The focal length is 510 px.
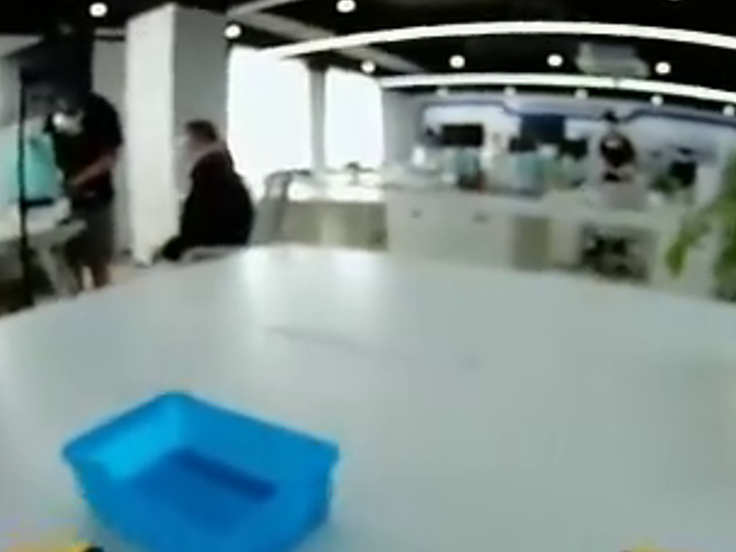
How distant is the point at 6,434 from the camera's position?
392mm

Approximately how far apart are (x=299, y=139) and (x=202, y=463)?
202.01 inches

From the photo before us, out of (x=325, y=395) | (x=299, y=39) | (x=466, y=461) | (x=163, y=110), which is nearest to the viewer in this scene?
(x=466, y=461)

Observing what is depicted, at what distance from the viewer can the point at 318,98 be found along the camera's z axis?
4929 mm

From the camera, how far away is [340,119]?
4.81 m

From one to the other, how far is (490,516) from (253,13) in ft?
15.97

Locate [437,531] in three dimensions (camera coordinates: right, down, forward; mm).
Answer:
(48, 173, 316)

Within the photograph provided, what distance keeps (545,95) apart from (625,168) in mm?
1071

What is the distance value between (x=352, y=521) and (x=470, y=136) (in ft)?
17.07

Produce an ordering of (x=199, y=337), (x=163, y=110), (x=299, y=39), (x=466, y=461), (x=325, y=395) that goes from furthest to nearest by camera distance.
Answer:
(x=299, y=39)
(x=163, y=110)
(x=199, y=337)
(x=325, y=395)
(x=466, y=461)

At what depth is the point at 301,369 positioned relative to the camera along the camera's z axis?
58.9 centimetres

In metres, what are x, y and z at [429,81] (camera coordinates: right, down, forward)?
(0.640, -2.014, 5.006)

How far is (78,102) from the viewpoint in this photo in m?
1.65

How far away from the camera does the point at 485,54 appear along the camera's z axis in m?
4.98

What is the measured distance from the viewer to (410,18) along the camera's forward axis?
4645 mm

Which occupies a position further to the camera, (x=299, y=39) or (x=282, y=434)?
(x=299, y=39)

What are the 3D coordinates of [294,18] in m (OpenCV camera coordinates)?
(-0.711, -2.564, 4.594)

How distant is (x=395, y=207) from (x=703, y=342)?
92.52 inches

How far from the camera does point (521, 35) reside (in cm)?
468.1

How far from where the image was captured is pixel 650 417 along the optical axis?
0.46m

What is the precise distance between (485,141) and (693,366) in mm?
4753

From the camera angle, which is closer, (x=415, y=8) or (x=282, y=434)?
(x=282, y=434)

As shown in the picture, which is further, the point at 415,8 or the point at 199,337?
the point at 415,8
